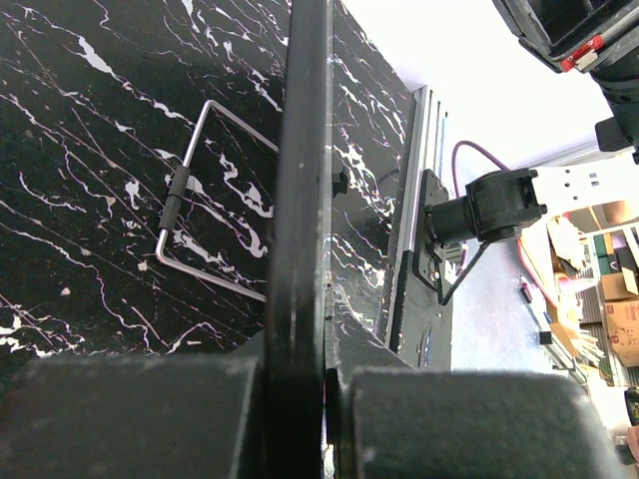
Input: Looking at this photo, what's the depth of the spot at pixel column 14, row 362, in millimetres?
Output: 204 mm
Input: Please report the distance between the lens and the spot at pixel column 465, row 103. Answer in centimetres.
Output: 77.1 cm
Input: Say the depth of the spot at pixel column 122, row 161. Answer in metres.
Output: 0.273 m
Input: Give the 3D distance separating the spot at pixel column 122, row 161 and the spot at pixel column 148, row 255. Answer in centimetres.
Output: 7.0 cm
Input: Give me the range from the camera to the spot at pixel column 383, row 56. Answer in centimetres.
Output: 64.2 cm
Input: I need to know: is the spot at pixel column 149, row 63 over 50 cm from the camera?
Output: no
